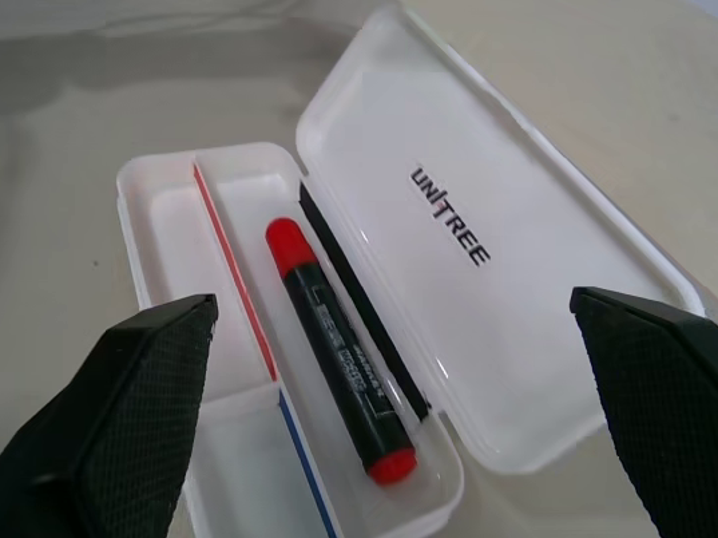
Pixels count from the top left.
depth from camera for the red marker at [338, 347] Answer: 19.9 cm.
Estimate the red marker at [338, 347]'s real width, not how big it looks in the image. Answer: 1.7 cm.
